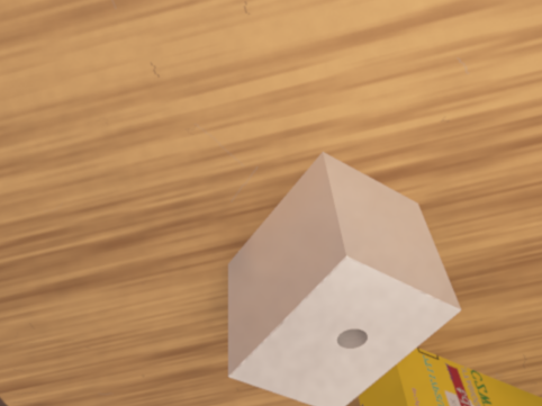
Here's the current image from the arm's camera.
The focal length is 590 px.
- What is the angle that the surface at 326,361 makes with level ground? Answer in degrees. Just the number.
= 0
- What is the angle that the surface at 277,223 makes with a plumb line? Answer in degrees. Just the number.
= 0
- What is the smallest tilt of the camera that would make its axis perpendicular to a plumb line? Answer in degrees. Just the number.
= 51
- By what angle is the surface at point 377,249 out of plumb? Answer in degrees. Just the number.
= 0
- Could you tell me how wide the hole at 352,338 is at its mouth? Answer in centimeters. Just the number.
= 1.2
